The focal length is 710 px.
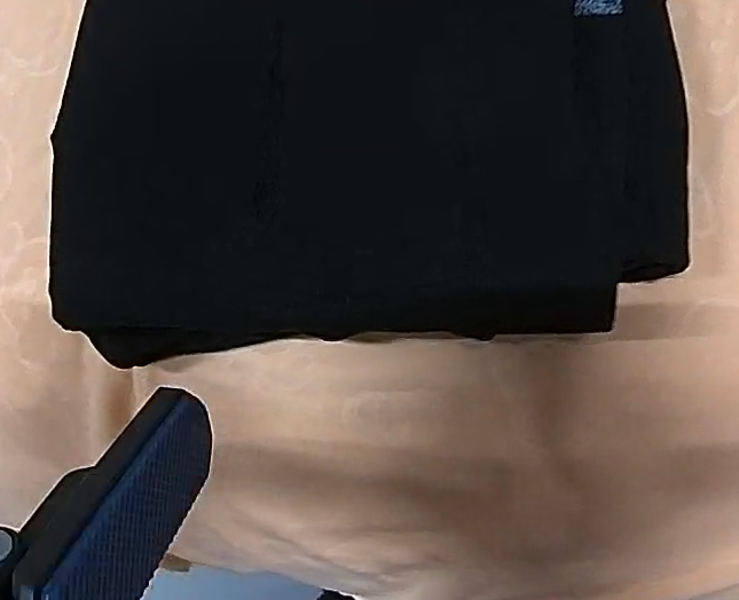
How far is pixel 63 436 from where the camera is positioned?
38.5 cm

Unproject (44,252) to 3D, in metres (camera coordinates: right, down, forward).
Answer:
(-0.192, -0.021, 0.383)

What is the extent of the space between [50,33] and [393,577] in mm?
373

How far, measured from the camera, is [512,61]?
9.24 inches

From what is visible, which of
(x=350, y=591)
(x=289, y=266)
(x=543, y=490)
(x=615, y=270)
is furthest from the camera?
(x=350, y=591)

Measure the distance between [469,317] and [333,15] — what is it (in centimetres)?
12.5

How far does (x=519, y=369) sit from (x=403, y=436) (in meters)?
0.061

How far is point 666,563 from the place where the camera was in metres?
0.287

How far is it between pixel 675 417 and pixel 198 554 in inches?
10.68

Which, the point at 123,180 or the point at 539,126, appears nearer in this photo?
the point at 539,126

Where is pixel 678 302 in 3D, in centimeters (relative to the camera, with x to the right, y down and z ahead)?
(12.9, 0.4, 27.8)

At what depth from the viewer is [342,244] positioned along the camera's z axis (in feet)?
0.809

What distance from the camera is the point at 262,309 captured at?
26.0cm

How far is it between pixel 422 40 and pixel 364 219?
69mm

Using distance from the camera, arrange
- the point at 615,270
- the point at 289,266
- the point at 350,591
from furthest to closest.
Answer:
1. the point at 350,591
2. the point at 289,266
3. the point at 615,270

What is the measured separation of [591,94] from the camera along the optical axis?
23.5 centimetres

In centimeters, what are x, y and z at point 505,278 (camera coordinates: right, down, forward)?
(4.4, -0.7, 22.6)

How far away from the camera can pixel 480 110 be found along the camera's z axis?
23.5cm

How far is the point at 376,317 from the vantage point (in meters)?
0.246

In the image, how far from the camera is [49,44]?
0.393 metres

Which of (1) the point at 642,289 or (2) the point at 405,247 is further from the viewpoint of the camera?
(1) the point at 642,289

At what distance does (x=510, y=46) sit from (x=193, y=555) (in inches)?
12.83

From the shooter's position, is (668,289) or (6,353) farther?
(6,353)
